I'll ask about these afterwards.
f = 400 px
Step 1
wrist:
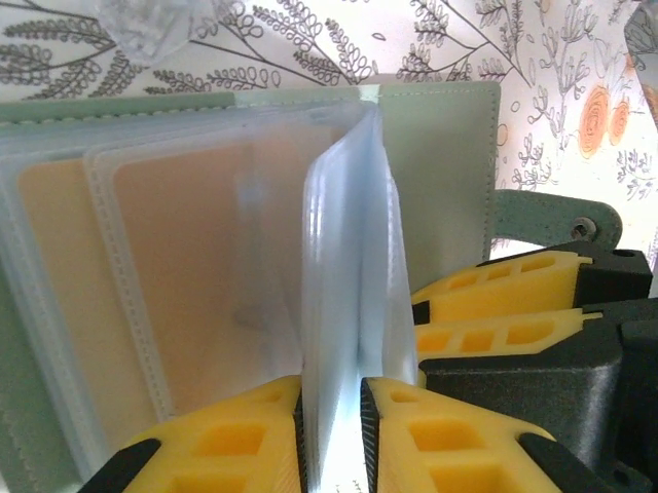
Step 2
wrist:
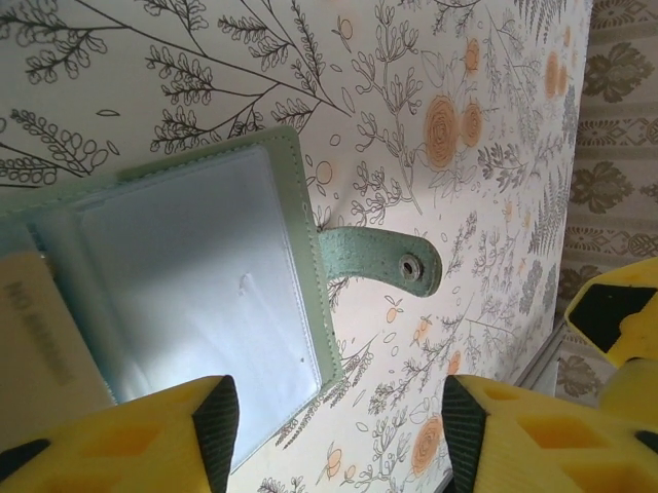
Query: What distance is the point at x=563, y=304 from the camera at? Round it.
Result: 57 centimeters
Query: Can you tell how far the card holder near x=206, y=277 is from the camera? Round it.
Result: 12 centimeters
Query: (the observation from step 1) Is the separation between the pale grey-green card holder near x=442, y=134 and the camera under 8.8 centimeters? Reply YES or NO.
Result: NO
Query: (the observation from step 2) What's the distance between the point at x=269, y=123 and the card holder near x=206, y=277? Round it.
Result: 5 centimeters
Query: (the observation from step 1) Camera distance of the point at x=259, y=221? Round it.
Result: 10 centimeters
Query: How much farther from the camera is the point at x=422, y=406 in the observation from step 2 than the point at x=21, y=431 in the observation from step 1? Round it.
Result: 18 centimeters
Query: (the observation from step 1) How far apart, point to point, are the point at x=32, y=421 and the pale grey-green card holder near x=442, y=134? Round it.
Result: 14 centimeters
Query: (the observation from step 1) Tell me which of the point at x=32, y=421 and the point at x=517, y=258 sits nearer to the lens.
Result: the point at x=32, y=421
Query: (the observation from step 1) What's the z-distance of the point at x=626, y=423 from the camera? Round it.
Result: 8 centimeters
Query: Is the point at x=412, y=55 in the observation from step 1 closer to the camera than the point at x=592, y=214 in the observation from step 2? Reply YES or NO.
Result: YES
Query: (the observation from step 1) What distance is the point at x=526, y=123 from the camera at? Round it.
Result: 17 centimeters
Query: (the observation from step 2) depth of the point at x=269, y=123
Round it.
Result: 13 centimeters
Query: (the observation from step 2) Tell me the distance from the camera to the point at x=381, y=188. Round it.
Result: 18 centimeters
